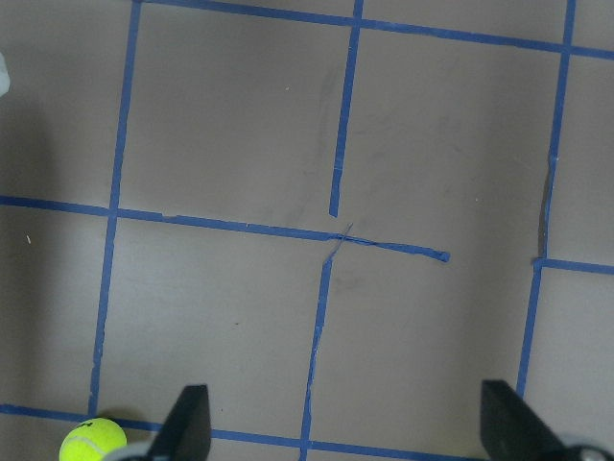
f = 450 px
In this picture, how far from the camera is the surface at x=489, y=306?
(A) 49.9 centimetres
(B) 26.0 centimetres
(A)
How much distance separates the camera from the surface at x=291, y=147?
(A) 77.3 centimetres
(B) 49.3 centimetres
(B)
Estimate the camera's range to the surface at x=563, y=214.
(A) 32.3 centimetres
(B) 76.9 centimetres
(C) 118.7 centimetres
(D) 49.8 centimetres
(D)
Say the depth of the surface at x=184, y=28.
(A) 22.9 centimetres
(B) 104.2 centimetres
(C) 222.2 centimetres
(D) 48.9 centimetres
(D)
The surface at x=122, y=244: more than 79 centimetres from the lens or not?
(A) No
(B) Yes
(A)
